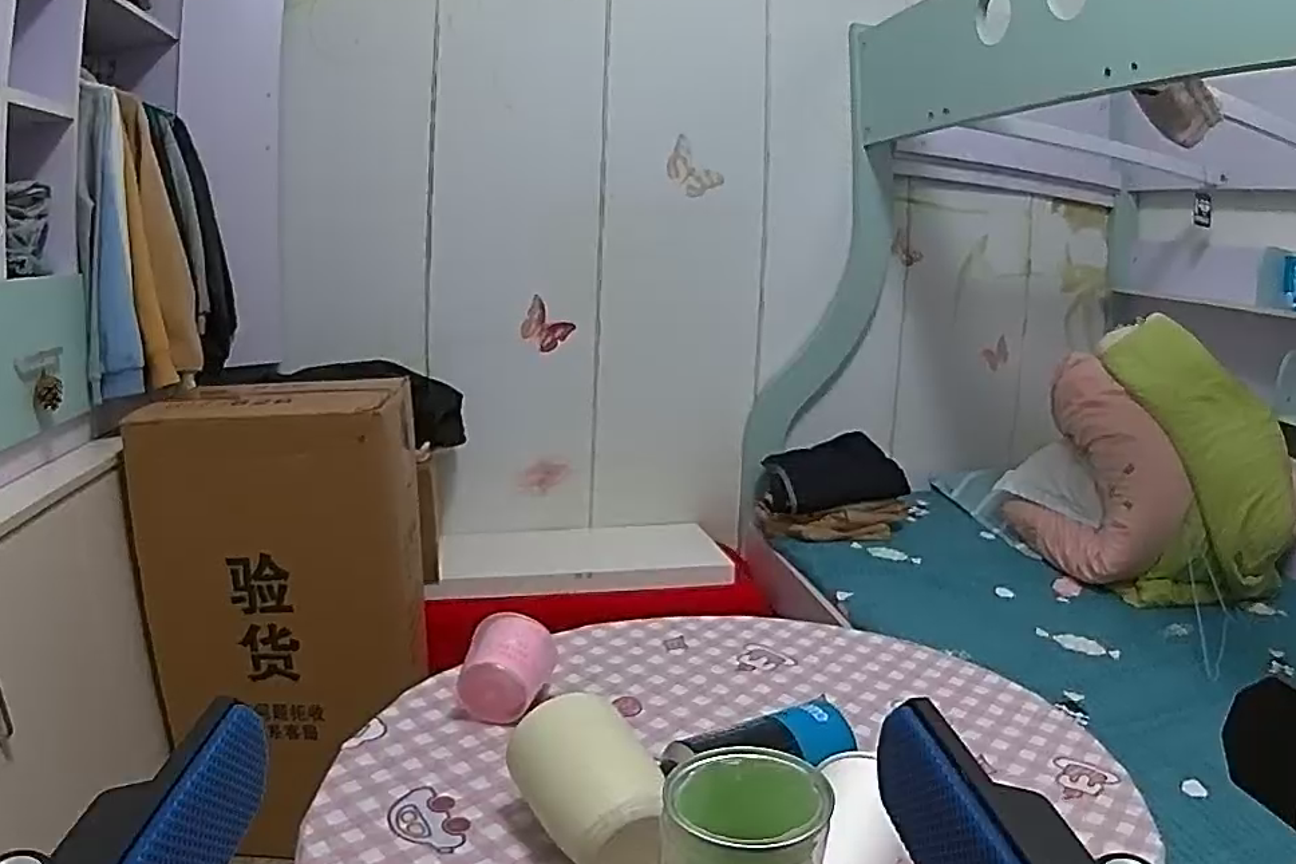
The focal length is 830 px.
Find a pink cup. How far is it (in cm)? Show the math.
Pixel: (505, 669)
Edge pixels: (485, 722), (528, 618)
Size in the image = sqrt((528 - 485)^2 + (722 - 618)^2) = 113 px
Physical size: about 8.4 cm
Depth = focal length * physical size / size in the image = 830 * 8.4 / 113 = 61.7 cm
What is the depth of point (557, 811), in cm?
41.1
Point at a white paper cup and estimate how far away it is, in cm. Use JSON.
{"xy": [849, 861], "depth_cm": 35.1}
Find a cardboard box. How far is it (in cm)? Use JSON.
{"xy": [284, 582], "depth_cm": 119.0}
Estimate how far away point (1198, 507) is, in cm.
126.5
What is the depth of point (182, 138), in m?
1.446
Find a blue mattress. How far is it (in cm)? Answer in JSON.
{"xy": [1172, 673], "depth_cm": 106.5}
